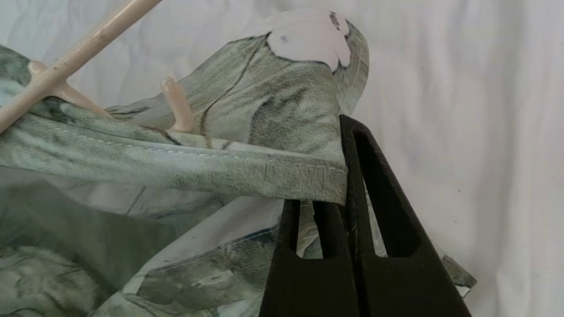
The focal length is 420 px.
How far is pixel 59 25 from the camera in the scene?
0.407 meters

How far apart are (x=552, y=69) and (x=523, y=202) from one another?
0.072m

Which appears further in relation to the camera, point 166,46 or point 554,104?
point 166,46

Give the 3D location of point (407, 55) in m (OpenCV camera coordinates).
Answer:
(0.077, -0.063, 0.250)

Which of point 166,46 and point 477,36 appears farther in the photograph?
point 166,46

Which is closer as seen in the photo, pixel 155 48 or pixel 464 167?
pixel 464 167

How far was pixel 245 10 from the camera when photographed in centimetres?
29.7

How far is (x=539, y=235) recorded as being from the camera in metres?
0.214

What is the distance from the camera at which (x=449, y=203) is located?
0.236 meters

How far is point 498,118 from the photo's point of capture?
0.225m

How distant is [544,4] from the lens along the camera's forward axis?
21.3 centimetres

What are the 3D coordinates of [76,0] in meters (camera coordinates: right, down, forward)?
(-0.192, -0.148, 0.394)

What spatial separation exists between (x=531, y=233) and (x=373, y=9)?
6.29 inches

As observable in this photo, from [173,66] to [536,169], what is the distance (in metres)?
0.261

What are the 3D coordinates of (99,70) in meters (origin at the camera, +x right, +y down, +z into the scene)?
(-0.155, -0.075, 0.361)

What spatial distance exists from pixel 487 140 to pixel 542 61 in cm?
5.0

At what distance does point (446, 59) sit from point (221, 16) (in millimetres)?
161

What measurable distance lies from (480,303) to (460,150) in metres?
0.085

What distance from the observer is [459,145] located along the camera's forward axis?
0.771 feet

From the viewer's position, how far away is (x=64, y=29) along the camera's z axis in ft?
1.322

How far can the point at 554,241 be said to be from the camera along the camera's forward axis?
0.693ft
